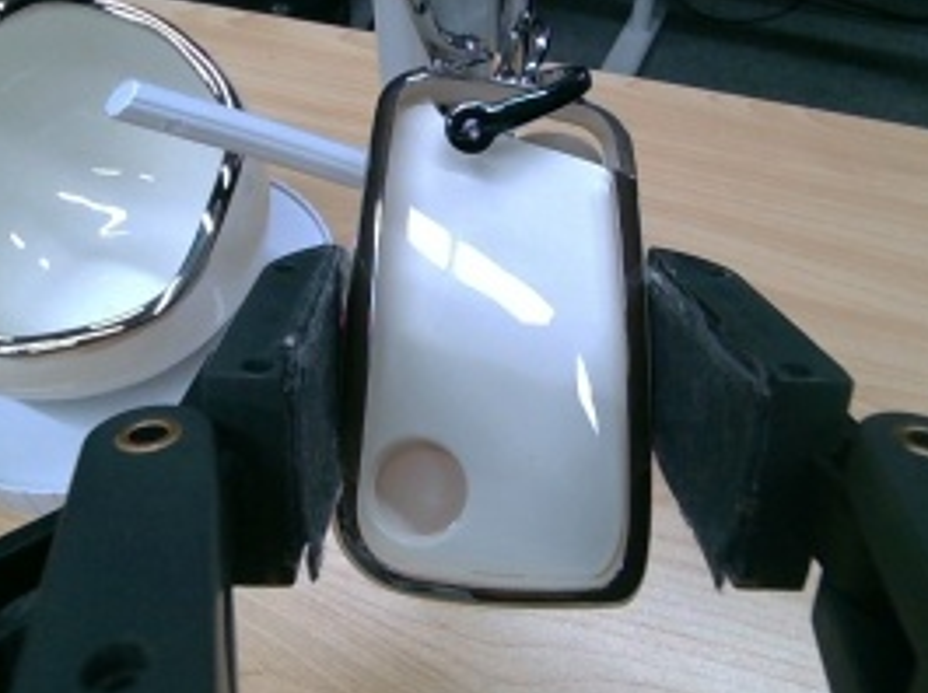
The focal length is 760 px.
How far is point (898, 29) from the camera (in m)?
1.651
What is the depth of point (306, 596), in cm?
22.9
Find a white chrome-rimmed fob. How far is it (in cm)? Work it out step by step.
Location: (495, 397)
Edge pixels: (348, 337), (642, 337)
Apparent span = 642 - 348 = 294 px
Actual span: about 3.5 cm
Depth = focal length * actual span / apparent span = 760 * 3.5 / 294 = 9.0 cm
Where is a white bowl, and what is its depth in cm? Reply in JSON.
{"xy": [36, 232], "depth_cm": 28.1}
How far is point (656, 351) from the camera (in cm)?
9.3
